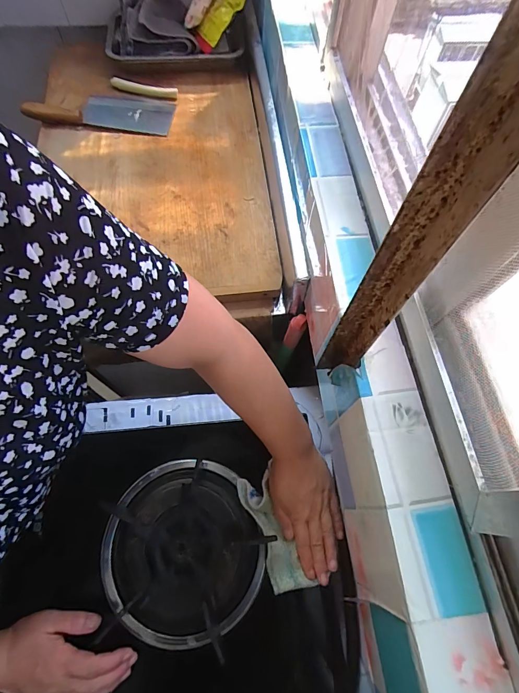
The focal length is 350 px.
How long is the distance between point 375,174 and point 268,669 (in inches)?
46.46

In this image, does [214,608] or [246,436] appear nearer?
[214,608]

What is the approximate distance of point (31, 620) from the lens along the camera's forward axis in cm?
39.0

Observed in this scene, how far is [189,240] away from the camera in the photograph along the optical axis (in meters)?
0.613

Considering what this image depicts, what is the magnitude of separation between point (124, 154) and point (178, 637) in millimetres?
788

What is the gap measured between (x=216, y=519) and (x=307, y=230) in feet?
1.404

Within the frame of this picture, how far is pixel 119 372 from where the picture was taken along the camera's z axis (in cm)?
72.3

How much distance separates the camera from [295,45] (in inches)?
22.70

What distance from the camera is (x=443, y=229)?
19.2 centimetres

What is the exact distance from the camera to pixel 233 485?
1.590 feet

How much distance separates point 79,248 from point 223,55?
0.809 metres

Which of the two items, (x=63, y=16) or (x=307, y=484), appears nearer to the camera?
(x=307, y=484)

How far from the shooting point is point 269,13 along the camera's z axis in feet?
2.234

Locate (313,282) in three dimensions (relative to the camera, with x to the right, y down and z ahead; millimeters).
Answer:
(79, -93, 505)

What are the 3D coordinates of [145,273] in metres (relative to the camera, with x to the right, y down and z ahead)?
(-0.088, -0.057, 0.269)

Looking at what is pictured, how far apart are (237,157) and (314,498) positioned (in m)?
0.639

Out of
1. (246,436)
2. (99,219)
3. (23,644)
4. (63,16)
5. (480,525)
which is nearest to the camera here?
(99,219)

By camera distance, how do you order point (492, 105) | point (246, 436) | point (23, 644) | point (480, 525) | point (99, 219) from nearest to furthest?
point (492, 105), point (99, 219), point (480, 525), point (23, 644), point (246, 436)

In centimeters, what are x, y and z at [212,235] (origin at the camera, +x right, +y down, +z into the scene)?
(-8.3, -19.7, 61.8)

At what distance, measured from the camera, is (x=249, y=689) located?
0.890 m

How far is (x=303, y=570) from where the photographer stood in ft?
1.469

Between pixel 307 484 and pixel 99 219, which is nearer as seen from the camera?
pixel 99 219
